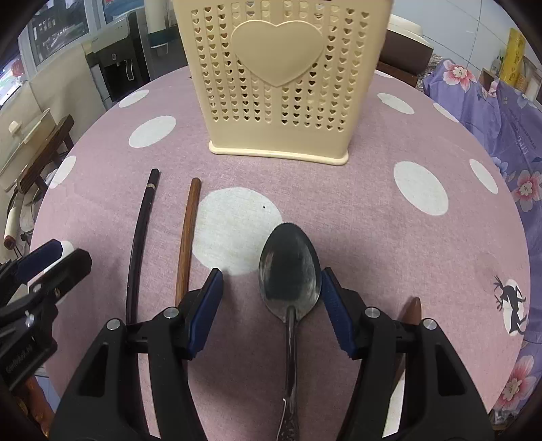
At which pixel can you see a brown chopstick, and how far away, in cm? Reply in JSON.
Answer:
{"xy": [188, 234], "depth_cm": 13.7}

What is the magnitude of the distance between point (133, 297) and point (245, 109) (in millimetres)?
162

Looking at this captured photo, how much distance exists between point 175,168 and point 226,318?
14.1 centimetres

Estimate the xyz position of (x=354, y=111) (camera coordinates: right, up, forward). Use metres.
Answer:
(0.061, 0.079, 0.131)

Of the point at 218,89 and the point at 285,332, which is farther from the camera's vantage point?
the point at 218,89

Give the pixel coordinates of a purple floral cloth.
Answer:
(502, 111)

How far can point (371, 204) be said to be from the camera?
0.508ft

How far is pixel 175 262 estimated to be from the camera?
13.0 cm

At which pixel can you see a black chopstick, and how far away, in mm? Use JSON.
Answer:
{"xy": [140, 234], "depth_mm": 137}

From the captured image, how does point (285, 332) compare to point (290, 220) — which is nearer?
point (285, 332)

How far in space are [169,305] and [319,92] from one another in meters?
0.174

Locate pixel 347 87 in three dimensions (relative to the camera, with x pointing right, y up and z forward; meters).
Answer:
(0.051, 0.089, 0.114)

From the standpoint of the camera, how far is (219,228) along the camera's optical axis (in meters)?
0.144

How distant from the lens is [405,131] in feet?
0.720

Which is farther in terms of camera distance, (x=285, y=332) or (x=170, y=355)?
(x=285, y=332)

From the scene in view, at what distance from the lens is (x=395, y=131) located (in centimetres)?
21.6

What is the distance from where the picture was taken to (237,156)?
183 millimetres

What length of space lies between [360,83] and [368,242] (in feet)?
0.366

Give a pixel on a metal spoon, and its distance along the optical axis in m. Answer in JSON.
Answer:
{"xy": [289, 275], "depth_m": 0.113}

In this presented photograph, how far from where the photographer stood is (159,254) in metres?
0.133

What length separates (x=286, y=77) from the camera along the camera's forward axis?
0.115 meters
